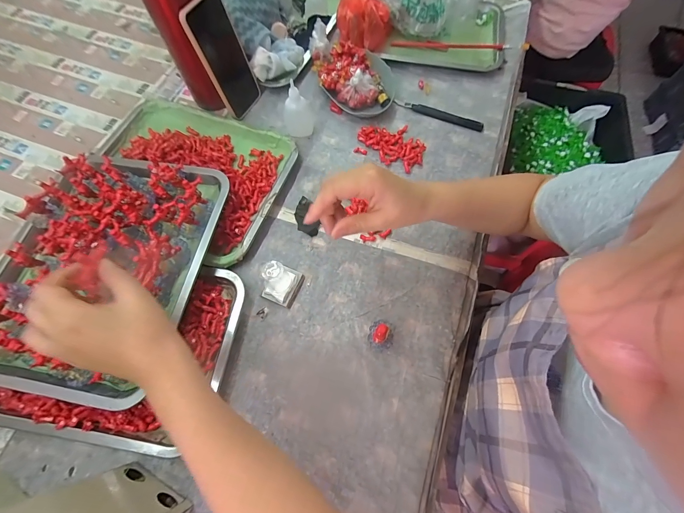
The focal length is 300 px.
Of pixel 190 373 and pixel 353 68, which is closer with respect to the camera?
pixel 190 373

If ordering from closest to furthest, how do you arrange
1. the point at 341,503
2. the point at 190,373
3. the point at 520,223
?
the point at 190,373 → the point at 341,503 → the point at 520,223

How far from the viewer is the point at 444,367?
36.9 centimetres

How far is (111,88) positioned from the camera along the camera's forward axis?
1.813 feet

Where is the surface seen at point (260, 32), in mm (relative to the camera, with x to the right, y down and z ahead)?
(-135, -370, 499)

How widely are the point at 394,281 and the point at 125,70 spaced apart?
639 millimetres

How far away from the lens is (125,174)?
0.443 meters

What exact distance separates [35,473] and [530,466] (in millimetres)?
491

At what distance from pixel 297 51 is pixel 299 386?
1.797 feet

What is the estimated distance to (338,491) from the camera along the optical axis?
0.320 metres

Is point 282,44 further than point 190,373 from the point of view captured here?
Yes

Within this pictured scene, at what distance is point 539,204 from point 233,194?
405 millimetres

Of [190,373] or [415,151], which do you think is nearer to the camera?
[190,373]

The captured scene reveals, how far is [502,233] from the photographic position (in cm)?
39.9

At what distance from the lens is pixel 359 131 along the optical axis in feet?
1.673

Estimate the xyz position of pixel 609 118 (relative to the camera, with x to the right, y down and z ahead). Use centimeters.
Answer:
(70.0, -36.2, 79.1)

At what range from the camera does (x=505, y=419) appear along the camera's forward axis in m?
0.258

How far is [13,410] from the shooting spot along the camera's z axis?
33.7 cm

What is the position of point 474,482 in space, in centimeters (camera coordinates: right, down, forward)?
(15.5, 26.6, 35.5)

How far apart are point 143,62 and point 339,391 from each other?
2.269 ft

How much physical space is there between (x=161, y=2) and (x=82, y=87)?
0.942 ft

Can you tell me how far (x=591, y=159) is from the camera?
786 millimetres

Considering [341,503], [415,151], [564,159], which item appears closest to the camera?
[341,503]
